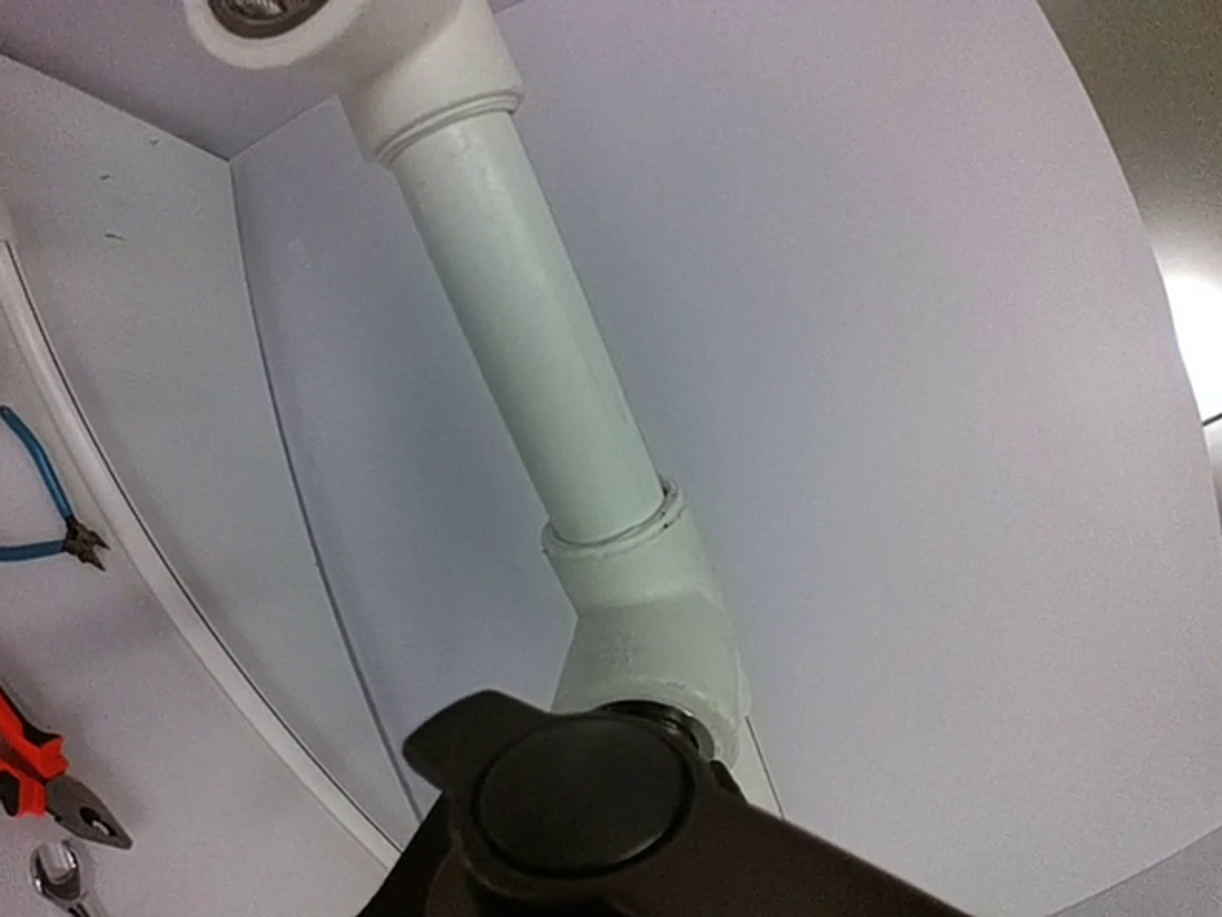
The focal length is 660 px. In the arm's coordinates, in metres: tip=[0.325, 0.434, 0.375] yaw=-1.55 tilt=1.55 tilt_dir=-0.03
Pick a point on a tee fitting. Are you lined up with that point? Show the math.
Tee fitting: pixel (652, 640)
Going straight down, the gripper lands: left of the picture
Gap right in the picture: about 0.004 m
Gap up in the picture: about 0.034 m
Picture right, in the arm's axes = (cos(yaw), sin(yaw)) = (cos(-1.55), sin(-1.55)) = (0.021, -1.000)
Picture up, in the arm's axes = (-sin(yaw), cos(yaw)) = (1.000, 0.021)
Move = gap right * picture right + gap up * picture up = 0.004 * (0.021, -1.000) + 0.034 * (1.000, 0.021) = (0.034, -0.003) m
New position = tip + move = (0.325, 0.434) + (0.034, -0.003) = (0.359, 0.431) m
Distance to move = sqrt(0.034^2 + (-0.003)^2) = 0.034 m
Lined up (within 0.02 m)? 0.034 >= 0.02, so no
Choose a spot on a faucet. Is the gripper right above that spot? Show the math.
Faucet: pixel (573, 803)
Going straight down, the gripper lands: left of the picture
Gap right in the picture: about -0.024 m (measured parallel to the ground, though from here the point appears right of the landing spot)
Gap up in the picture: about -0.016 m
Picture right, in the arm's axes = (cos(yaw), sin(yaw)) = (cos(-1.55), sin(-1.55)) = (0.021, -1.000)
Picture up, in the arm's axes = (-sin(yaw), cos(yaw)) = (1.000, 0.021)
Move = gap right * picture right + gap up * picture up = -0.024 * (0.021, -1.000) + (-0.016) * (1.000, 0.021) = (-0.017, 0.024) m
New position = tip + move = (0.325, 0.434) + (-0.017, 0.024) = (0.308, 0.458) m
Distance to move = sqrt((-0.017)^2 + 0.024^2) = 0.029 m
Lined up (within 0.02 m)? 0.029 >= 0.02, so no
